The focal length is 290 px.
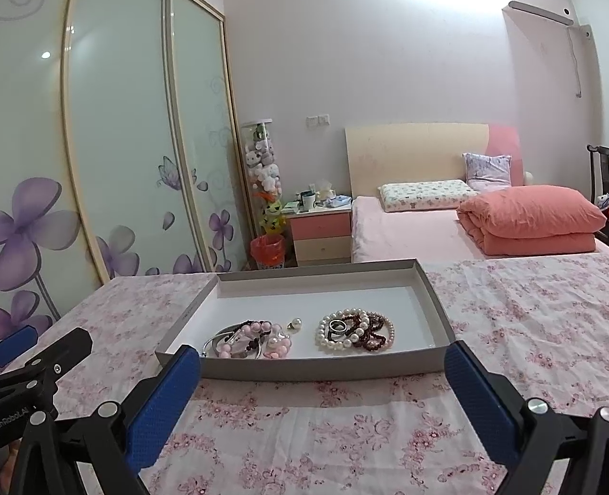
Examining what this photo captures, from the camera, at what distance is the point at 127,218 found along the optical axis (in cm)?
114.6

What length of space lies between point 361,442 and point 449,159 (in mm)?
2287

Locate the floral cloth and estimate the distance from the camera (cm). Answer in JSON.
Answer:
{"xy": [538, 333], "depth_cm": 25.3}

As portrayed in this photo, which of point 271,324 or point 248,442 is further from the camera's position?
point 271,324

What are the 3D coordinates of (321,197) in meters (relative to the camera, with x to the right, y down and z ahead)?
(0.131, -0.386, 2.235)

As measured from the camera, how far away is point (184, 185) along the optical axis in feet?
5.247

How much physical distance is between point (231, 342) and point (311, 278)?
0.572 feet

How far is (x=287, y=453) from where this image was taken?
0.195 metres

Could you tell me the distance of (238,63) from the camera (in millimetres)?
2091

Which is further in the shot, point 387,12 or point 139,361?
point 387,12

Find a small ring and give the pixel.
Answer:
(337, 326)

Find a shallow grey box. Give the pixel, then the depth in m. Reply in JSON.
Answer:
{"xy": [276, 371], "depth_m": 0.268}

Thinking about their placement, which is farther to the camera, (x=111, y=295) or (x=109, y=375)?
(x=111, y=295)

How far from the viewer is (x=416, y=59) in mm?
1857

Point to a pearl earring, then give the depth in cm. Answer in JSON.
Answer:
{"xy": [295, 324], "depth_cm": 35.7}

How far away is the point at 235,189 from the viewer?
89.18 inches

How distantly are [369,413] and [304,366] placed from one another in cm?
7.6

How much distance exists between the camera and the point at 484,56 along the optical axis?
5.608 feet

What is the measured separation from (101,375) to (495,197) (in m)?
1.493

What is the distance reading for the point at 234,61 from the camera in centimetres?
208.8

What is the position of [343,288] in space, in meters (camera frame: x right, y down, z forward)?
(0.058, 0.062, 0.435)
